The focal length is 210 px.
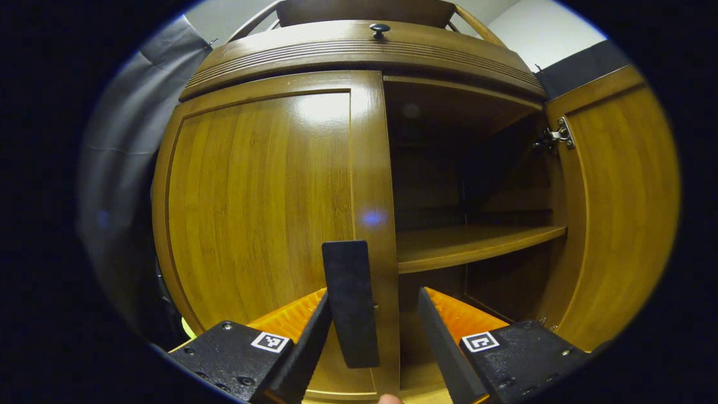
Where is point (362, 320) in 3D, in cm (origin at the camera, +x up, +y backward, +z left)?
(-9.4, -12.0, -0.1)

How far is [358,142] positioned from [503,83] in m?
0.240

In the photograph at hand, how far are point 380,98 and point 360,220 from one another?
0.433 ft

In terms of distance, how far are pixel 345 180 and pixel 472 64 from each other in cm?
24.9

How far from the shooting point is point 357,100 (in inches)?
6.76

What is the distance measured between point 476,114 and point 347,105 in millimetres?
236

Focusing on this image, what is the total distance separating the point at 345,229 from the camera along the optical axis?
0.538ft

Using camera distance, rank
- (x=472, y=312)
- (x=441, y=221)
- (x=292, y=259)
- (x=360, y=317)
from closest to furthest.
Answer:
(x=472, y=312) → (x=360, y=317) → (x=292, y=259) → (x=441, y=221)

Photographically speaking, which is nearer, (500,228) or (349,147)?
(349,147)

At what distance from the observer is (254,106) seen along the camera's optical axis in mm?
167

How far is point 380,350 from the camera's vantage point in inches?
5.96

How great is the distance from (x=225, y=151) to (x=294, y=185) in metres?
0.088

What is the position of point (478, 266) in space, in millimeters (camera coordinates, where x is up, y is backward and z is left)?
(-203, -461, -322)

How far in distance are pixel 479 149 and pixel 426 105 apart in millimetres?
265

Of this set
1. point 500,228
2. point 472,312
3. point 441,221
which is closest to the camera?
point 472,312

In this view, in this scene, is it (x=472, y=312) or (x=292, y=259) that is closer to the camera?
(x=472, y=312)

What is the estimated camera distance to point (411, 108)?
0.268m

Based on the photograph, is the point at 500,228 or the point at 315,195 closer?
the point at 315,195

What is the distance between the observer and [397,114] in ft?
0.969

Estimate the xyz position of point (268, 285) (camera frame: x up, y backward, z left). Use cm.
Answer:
(-8.5, -15.6, 8.3)

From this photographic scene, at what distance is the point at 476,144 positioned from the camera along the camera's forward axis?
17.24 inches

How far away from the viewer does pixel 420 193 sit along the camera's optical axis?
548 mm

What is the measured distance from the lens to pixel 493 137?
36.0cm
